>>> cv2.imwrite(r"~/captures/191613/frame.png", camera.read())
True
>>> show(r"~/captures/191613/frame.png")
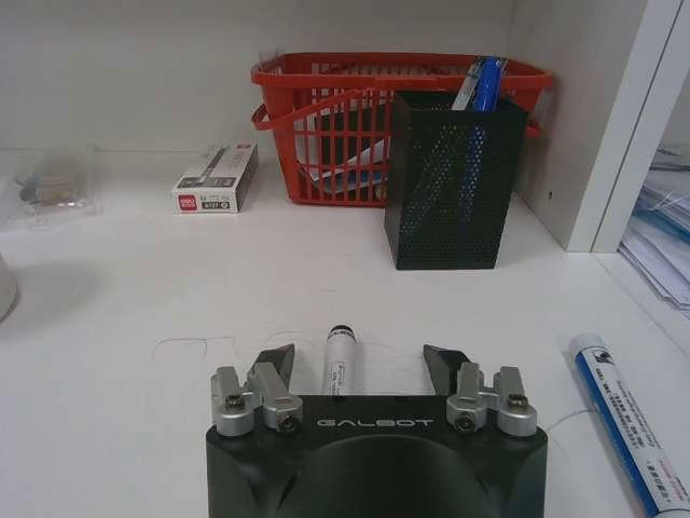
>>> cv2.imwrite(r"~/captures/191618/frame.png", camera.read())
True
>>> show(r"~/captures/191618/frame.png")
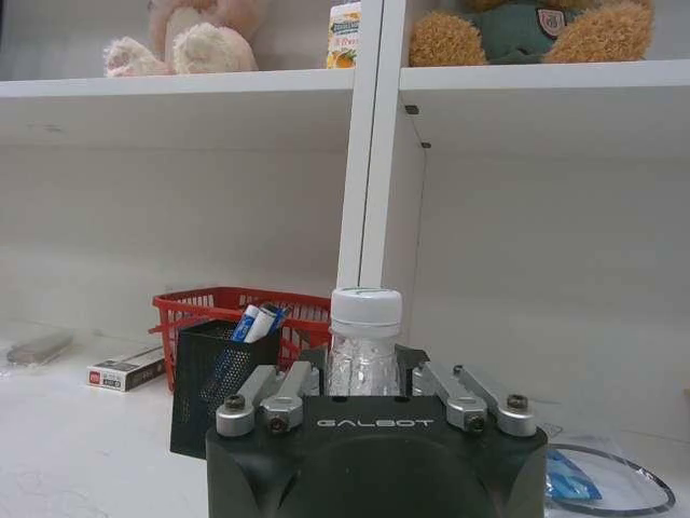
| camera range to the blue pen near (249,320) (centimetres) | 40.8 |
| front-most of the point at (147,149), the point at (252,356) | point at (252,356) |
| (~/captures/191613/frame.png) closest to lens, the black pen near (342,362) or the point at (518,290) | black pen near (342,362) |
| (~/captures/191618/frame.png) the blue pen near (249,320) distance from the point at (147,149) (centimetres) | 44.4 |
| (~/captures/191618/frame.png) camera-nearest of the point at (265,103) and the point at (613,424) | point at (265,103) |
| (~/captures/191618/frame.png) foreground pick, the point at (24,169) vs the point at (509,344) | point at (509,344) |
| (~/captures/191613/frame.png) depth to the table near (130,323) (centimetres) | 24.9 |
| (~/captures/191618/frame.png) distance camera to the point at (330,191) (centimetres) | 60.6 |
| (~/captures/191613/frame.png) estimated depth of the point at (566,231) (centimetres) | 32.4 |
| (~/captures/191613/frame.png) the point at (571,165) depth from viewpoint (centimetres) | 31.8 |
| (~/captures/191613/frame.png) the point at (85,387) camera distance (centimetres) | 20.8 |
